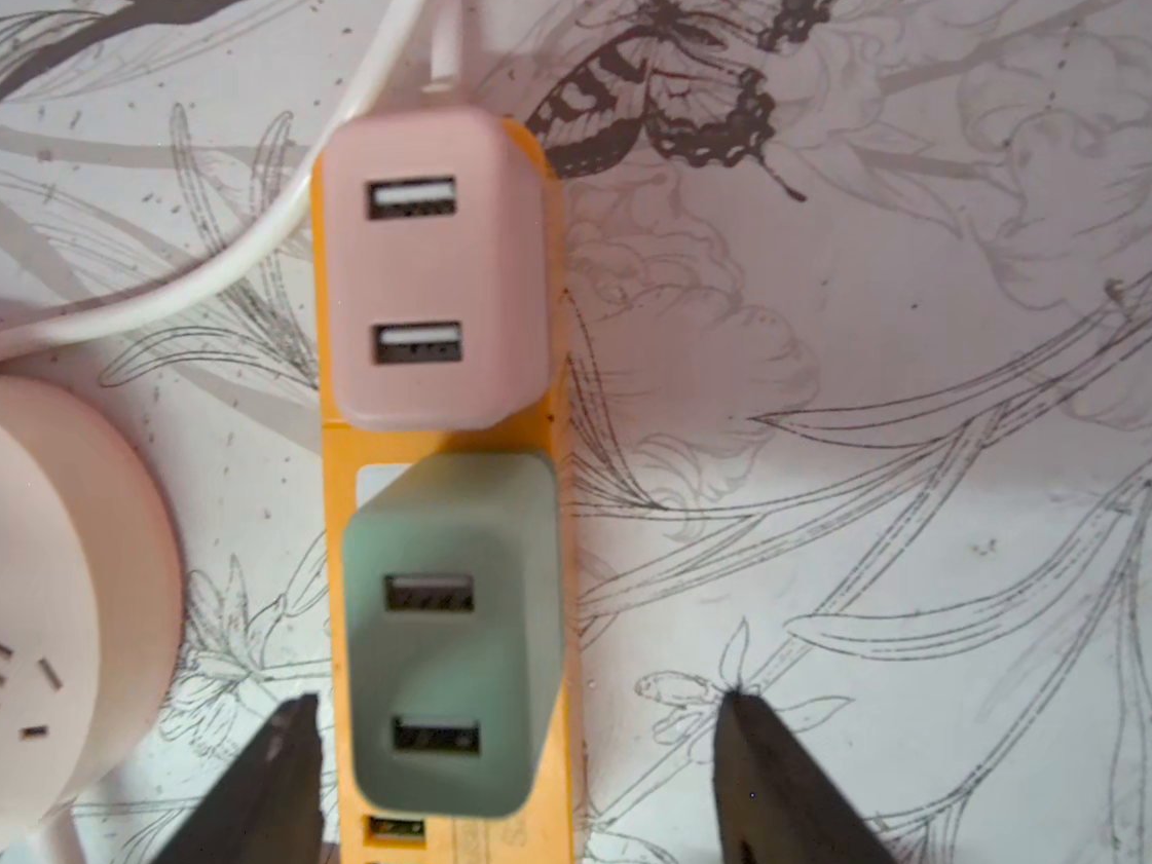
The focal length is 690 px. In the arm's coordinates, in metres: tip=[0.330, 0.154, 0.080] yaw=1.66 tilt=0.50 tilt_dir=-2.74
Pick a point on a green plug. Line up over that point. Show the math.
Green plug: pixel (449, 637)
Where the gripper would land: (522, 742)
Error right in the image ≈ -0.009 m
Error up in the image ≈ 0.015 m
Image right, in the arm's axes = (cos(yaw), sin(yaw)) = (cos(1.66), sin(1.66)) = (-0.089, 0.996)
Image up, in the arm's axes = (-sin(yaw), cos(yaw)) = (-0.996, -0.089)
Move = error right · image right + error up · image up = -0.009 · (-0.089, 0.996) + 0.015 · (-0.996, -0.089) = (-0.014, -0.010) m
Goal = tip + move = (0.330, 0.154) + (-0.014, -0.010) = (0.316, 0.144) m
Length of the move = √((-0.014)² + (-0.010)²) = 0.017 m
Lined up before moving (within 0.02 m)? 0.017 < 0.02, so yes
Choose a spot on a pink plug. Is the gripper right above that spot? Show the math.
Pink plug: pixel (439, 271)
Where the gripper would land: (522, 742)
Error right in the image ≈ -0.011 m
Error up in the image ≈ 0.060 m
Image right, in the arm's axes = (cos(yaw), sin(yaw)) = (cos(1.66), sin(1.66)) = (-0.089, 0.996)
Image up, in the arm's axes = (-sin(yaw), cos(yaw)) = (-0.996, -0.089)
Move = error right · image right + error up · image up = -0.011 · (-0.089, 0.996) + 0.060 · (-0.996, -0.089) = (-0.059, -0.016) m
Goal = tip + move = (0.330, 0.154) + (-0.059, -0.016) = (0.271, 0.138) m
Length of the move = √((-0.059)² + (-0.016)²) = 0.061 m
Lined up (within 0.02 m)? 0.061 ≥ 0.02, so no
